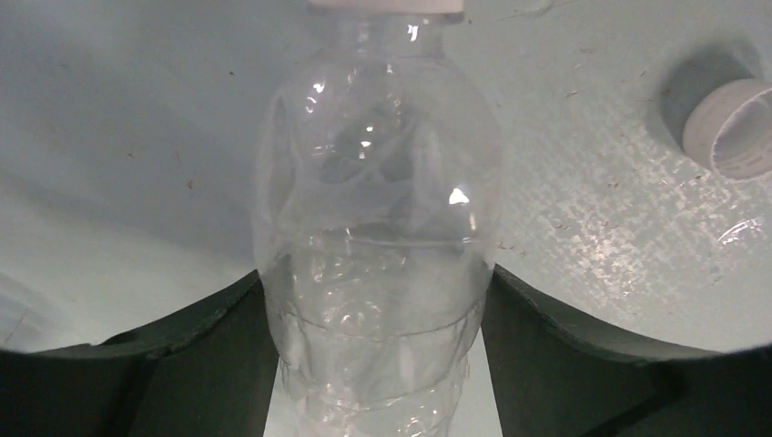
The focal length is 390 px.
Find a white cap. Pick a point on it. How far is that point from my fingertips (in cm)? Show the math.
Where the fingertips would meet: at (382, 266), depth ~ 14.9 cm
White cap: at (727, 132), depth ~ 12.8 cm
Forward = object depth - fingertip depth = 12.8 - 14.9 = -2.1 cm
Right of the fingertips ~ 11.5 cm
Down from the fingertips ~ -4.6 cm
Straight-line distance = sqrt(forward**2 + right**2 + down**2) = sqrt((-2.1)**2 + 11.5**2 + (-4.6)**2) = 12.6 cm
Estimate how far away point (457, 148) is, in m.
0.13
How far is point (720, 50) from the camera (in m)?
0.12
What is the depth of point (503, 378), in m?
0.11
